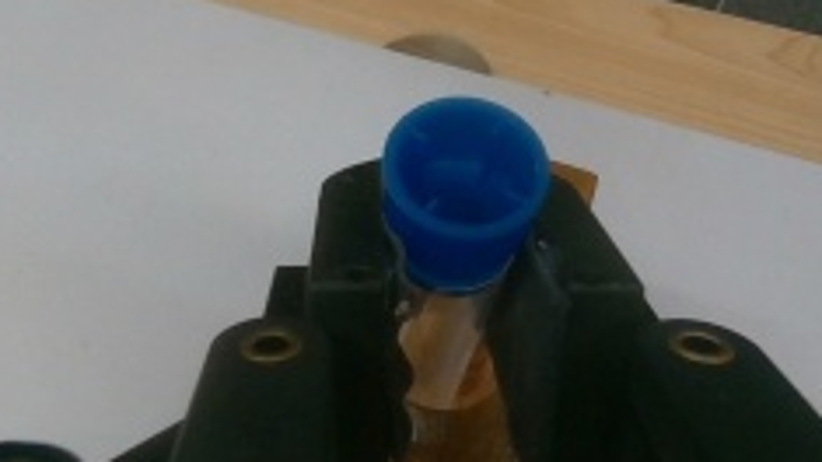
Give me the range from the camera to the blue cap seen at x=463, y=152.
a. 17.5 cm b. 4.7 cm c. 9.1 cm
c
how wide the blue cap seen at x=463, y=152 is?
1.7 cm.
